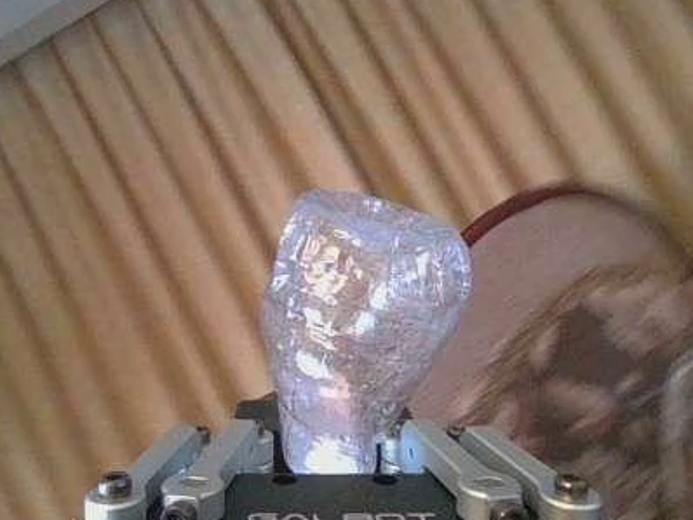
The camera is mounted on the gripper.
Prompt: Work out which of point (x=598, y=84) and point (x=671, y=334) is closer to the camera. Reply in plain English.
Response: Point (x=671, y=334).

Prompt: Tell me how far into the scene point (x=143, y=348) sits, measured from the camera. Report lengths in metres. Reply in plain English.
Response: I'd say 1.78 m.

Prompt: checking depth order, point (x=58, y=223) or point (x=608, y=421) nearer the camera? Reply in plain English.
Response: Going with point (x=608, y=421).

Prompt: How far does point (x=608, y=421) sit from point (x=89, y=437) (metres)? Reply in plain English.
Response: Roughly 1.30 m in a straight line.

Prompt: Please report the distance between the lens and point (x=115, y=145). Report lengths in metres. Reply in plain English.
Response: Looks like 1.80 m.

